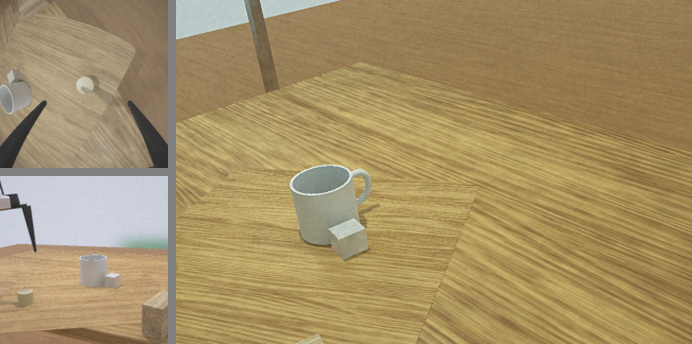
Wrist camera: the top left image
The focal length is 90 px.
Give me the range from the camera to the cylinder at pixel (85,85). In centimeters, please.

About 20.7 centimeters.

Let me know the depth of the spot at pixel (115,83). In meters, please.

About 0.221 meters.

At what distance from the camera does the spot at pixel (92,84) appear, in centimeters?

About 20.3 centimeters.

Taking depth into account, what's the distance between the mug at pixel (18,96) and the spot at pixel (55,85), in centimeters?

About 11.5 centimeters.

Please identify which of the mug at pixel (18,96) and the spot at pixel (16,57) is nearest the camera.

The mug at pixel (18,96).

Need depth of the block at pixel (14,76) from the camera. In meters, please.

About 0.249 meters.

